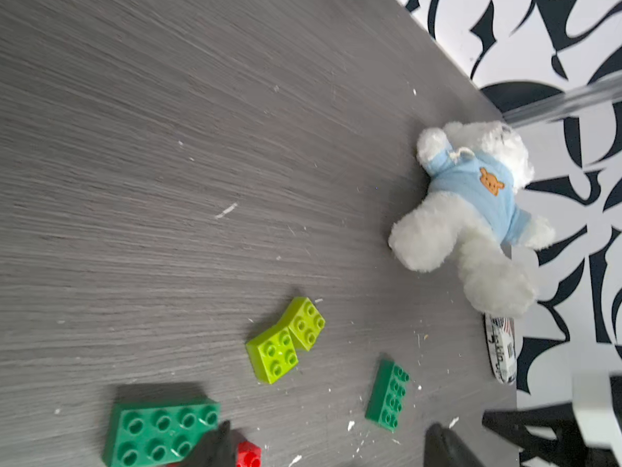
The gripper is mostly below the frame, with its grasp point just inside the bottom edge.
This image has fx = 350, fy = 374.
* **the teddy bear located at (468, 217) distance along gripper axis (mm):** 354
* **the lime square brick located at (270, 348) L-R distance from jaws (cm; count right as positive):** -4.1
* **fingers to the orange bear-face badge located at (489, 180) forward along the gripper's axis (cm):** 39.0
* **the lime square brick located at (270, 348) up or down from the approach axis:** down
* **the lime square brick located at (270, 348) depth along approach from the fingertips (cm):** 15.2
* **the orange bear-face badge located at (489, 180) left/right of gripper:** right
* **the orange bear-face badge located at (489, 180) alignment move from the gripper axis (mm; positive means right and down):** [220, 41]
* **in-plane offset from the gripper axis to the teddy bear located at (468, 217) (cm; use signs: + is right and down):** [18.5, 7.5]
